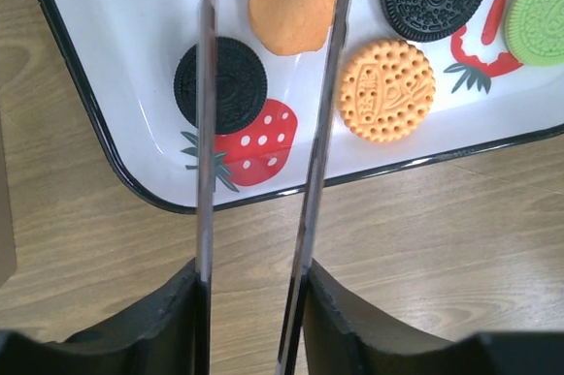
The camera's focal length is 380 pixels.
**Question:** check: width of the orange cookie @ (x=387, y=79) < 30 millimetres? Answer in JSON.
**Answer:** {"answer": false}

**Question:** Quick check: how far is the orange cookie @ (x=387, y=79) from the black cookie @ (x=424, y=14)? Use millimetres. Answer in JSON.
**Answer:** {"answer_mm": 31}

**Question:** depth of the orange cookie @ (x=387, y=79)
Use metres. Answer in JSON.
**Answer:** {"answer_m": 0.18}

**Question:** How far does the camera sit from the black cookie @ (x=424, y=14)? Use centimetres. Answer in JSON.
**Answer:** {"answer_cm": 17}

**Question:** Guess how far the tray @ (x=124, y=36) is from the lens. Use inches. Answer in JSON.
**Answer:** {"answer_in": 7}

